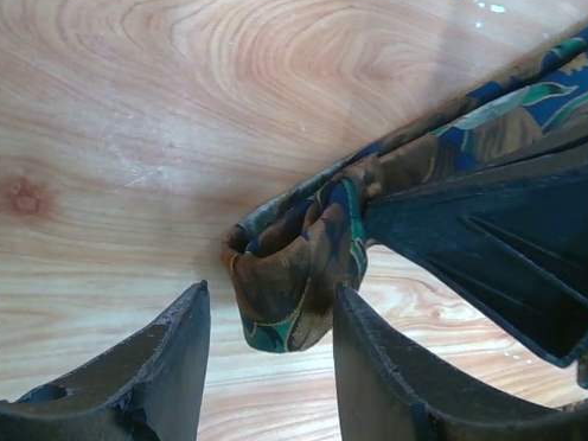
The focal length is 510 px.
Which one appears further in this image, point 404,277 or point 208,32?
point 404,277

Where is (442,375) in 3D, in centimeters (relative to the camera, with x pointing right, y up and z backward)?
(2.5, -2.6, -8.7)

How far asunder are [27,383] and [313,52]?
0.450ft

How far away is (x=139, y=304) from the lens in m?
0.16

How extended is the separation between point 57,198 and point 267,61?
0.08 metres

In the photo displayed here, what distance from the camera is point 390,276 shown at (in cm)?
22.3

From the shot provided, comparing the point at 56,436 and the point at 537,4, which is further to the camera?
the point at 537,4

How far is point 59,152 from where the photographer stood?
5.36 inches

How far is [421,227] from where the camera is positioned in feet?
0.57

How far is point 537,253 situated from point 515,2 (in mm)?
126

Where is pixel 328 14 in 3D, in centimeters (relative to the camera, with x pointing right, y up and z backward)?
(1.2, 6.9, -17.4)

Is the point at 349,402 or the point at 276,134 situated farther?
the point at 276,134

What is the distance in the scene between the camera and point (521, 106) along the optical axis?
22.3 centimetres

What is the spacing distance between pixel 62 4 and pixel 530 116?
18.7 centimetres

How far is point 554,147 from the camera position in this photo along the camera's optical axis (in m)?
0.16

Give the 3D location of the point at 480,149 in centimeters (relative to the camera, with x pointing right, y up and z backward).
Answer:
(7.6, 2.9, -21.3)

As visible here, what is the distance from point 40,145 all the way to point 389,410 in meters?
0.11

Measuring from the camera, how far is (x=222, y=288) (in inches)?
6.91

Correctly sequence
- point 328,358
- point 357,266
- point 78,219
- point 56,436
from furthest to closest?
1. point 328,358
2. point 357,266
3. point 78,219
4. point 56,436

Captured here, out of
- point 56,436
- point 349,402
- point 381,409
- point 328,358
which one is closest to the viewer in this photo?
point 56,436

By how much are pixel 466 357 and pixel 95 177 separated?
212 mm

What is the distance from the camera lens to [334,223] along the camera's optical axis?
158 mm

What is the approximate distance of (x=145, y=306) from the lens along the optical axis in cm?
16.1
